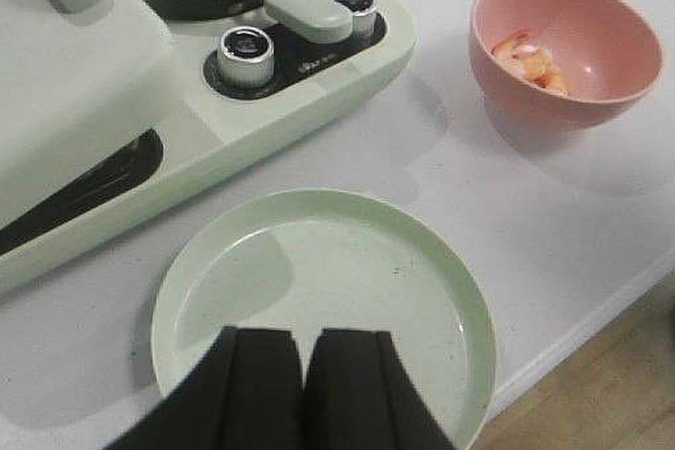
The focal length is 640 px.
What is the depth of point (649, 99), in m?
0.509
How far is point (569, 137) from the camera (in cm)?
47.7
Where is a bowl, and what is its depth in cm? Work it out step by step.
Location: (603, 46)
Endpoints: (470, 52), (662, 52)
Size in pixels = 662 - 470 = 192 px
Physical size: about 13.4 cm
Depth = focal length * physical size / size in pixels = 640 * 13.4 / 192 = 44.7 cm
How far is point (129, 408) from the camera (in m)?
0.332
